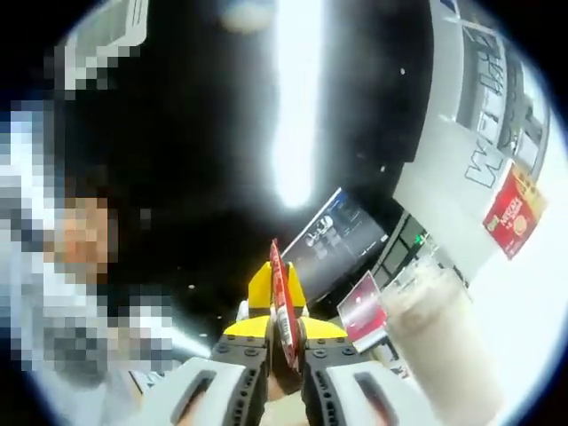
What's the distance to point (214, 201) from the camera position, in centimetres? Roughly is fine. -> 199cm
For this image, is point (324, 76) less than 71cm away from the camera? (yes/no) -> no
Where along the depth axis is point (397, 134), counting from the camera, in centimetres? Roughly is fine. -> 211cm
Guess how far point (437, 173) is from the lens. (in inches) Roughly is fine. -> 80in
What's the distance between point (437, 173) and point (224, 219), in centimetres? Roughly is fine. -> 309cm
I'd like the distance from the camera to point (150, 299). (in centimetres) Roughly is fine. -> 257cm
